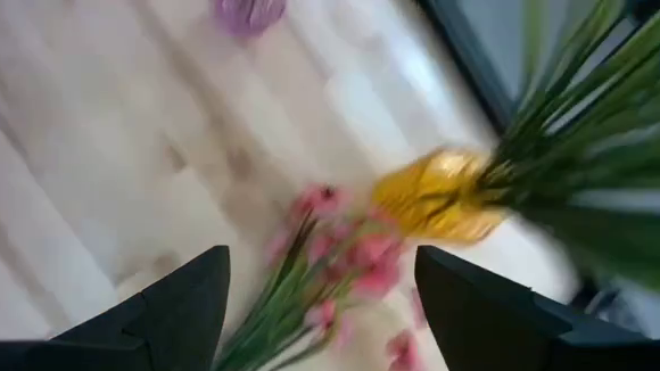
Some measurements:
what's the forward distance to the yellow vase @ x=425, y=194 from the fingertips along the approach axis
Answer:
around 15.3 cm
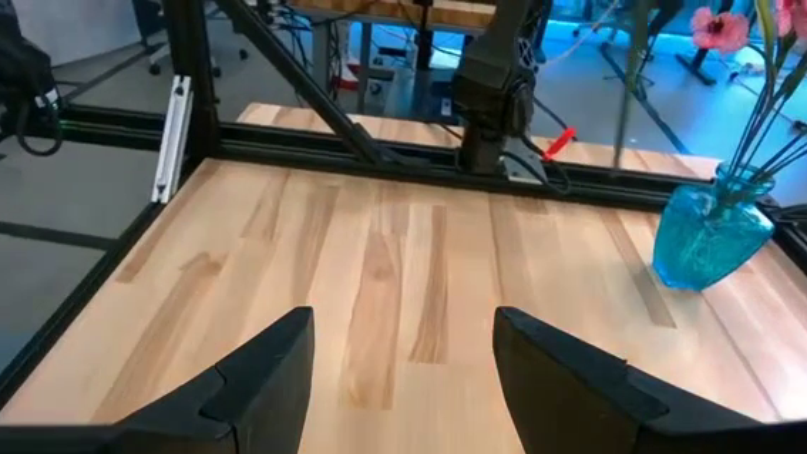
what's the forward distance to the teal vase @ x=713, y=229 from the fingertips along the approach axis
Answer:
around 31.1 cm
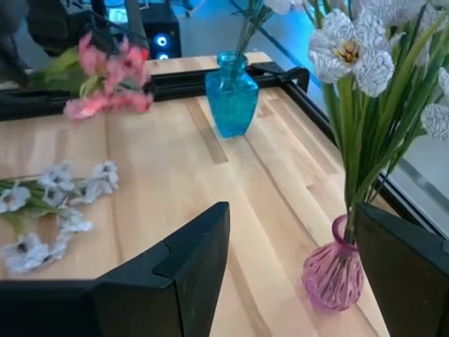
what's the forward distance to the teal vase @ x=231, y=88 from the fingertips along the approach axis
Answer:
around 37.0 cm
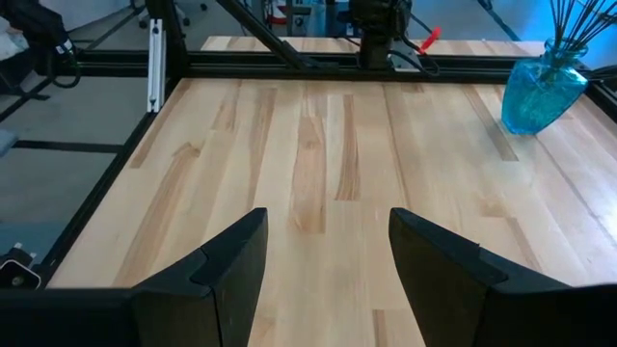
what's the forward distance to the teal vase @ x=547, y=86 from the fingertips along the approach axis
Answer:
around 32.1 cm
